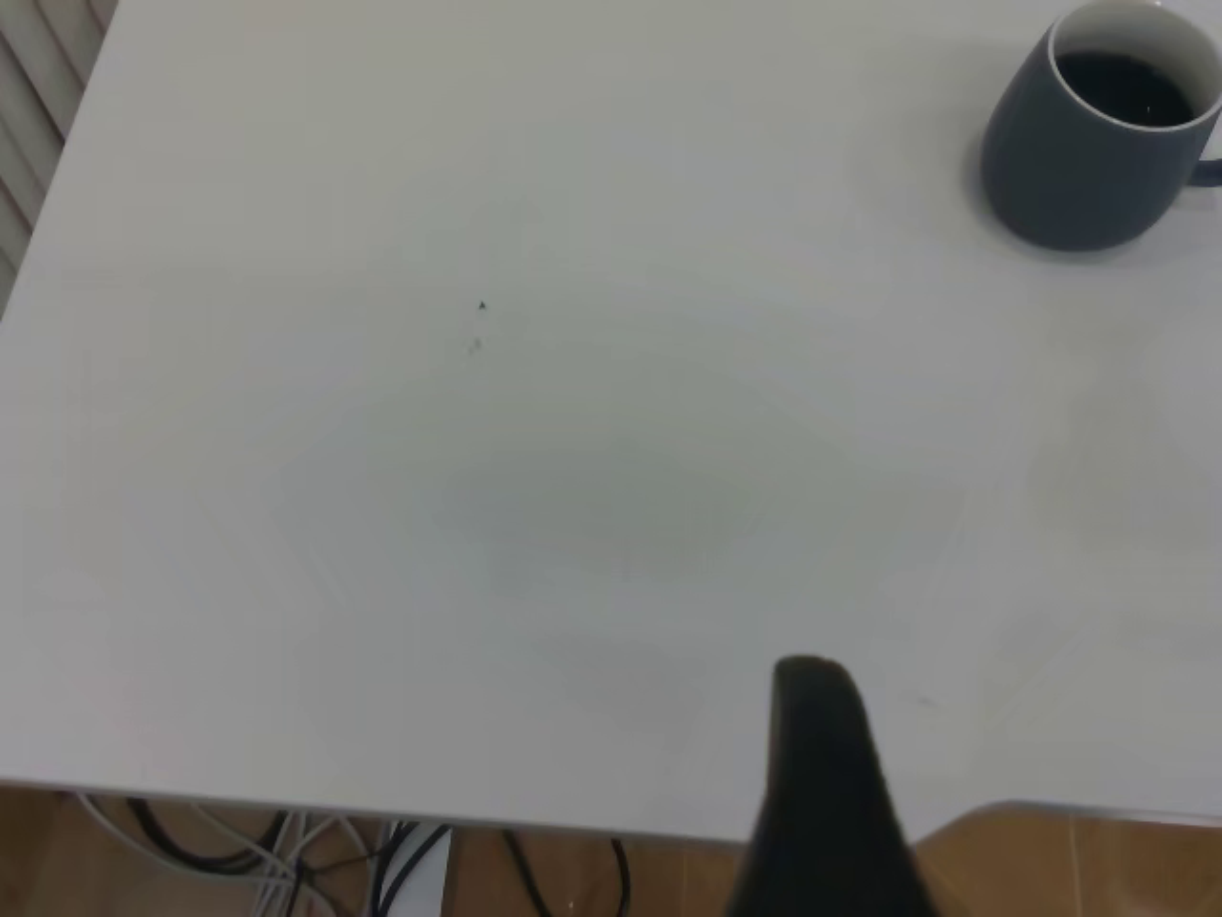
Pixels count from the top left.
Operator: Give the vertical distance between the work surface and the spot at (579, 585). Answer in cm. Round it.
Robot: Approximately 0 cm
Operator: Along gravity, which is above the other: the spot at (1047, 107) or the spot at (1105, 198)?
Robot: The spot at (1047, 107)
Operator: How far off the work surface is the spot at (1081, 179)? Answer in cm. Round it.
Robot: Approximately 5 cm
